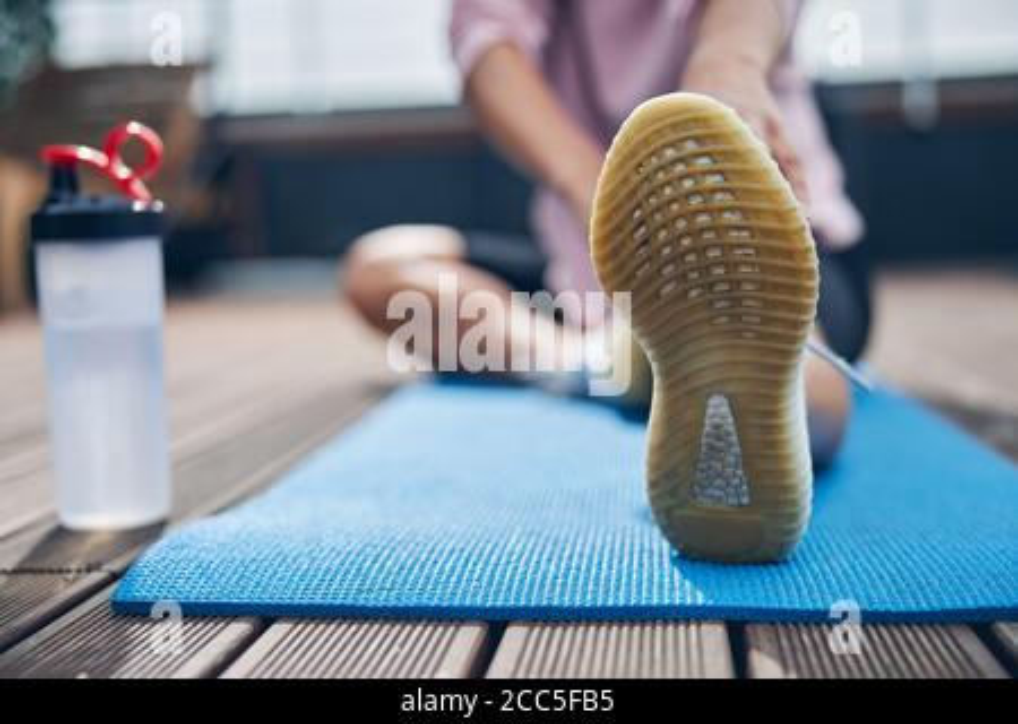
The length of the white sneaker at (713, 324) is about twenty-six centimetres.
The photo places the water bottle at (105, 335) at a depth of one hundred twenty-six centimetres.
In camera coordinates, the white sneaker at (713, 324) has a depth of one hundred five centimetres.
